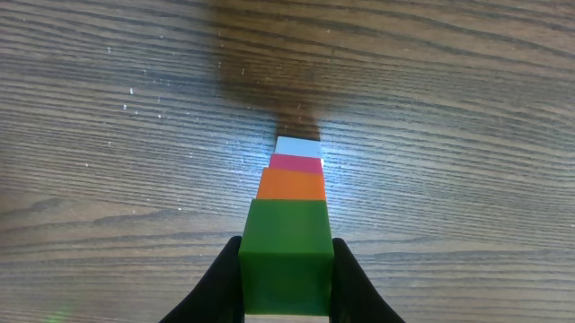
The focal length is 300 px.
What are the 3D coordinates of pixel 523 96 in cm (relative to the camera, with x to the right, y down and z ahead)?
(12.9, -3.7, 15.9)

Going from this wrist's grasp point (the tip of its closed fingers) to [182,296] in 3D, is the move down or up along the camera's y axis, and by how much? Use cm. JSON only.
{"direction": "down", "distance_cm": 7.6}

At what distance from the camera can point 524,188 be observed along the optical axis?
183 mm

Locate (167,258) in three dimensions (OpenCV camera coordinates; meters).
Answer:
(-0.089, 0.070, 0.219)

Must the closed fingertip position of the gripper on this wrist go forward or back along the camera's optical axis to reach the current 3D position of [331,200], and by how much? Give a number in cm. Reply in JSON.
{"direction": "forward", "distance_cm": 9.2}

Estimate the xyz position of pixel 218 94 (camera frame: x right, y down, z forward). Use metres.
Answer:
(-0.038, -0.039, 0.165)

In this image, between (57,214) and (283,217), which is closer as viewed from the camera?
(283,217)

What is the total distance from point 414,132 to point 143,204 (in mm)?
180

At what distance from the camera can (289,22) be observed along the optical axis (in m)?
0.15

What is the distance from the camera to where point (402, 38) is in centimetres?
14.9

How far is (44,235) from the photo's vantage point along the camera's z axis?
0.21 meters

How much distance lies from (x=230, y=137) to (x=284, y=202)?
0.09 meters

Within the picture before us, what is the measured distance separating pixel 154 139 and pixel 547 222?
258 mm

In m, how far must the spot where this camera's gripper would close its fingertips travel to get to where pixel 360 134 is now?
0.10

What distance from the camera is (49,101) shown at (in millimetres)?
171

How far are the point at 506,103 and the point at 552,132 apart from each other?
0.114 ft

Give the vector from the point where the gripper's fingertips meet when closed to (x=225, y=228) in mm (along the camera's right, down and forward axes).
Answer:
(-42, 14, 105)

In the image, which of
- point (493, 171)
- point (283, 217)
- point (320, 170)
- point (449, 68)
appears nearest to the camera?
point (283, 217)

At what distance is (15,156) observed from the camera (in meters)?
0.19

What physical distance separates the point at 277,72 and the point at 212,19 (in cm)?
4.2

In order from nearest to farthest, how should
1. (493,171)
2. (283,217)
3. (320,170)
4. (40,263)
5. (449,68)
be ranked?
(283,217), (320,170), (449,68), (493,171), (40,263)

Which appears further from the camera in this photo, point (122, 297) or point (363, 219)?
point (122, 297)

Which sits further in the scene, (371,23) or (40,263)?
(40,263)

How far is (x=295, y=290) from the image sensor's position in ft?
0.28

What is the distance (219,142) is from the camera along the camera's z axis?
6.99 inches

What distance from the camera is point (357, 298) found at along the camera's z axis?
2.65 inches

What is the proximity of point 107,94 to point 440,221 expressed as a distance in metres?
0.22
